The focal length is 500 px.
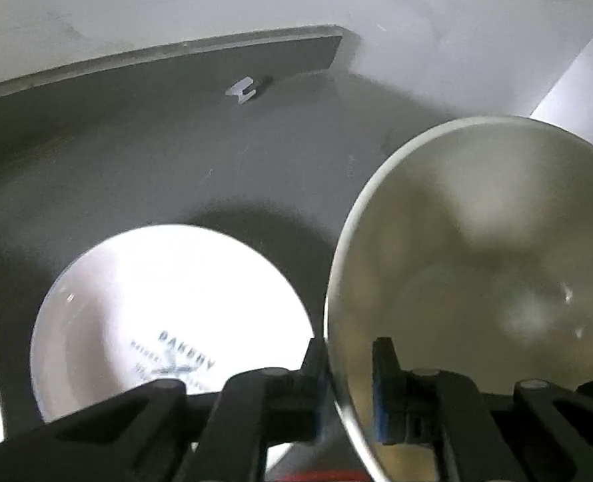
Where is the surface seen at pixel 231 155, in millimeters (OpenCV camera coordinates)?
(-54, -69, 401)

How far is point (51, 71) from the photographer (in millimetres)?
342

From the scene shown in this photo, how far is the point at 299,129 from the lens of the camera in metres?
0.433

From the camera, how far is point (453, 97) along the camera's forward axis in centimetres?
67.4

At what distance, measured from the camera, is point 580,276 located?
184 mm

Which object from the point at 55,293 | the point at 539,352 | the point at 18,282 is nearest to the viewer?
the point at 539,352

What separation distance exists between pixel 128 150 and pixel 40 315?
16.4 cm

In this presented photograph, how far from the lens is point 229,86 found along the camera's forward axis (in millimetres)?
439

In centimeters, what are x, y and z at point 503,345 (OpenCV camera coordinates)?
(8.7, 4.5, 19.4)

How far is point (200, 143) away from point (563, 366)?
31.8 centimetres

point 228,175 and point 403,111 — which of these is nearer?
point 228,175

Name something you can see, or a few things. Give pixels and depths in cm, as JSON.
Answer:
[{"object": "dark counter", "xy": [94, 160], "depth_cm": 36.8}]

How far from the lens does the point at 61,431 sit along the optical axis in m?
0.076

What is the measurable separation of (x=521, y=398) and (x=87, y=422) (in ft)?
0.270

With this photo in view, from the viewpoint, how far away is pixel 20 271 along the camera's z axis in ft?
1.013

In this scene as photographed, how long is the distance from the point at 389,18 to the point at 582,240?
373mm

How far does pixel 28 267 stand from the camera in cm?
31.2
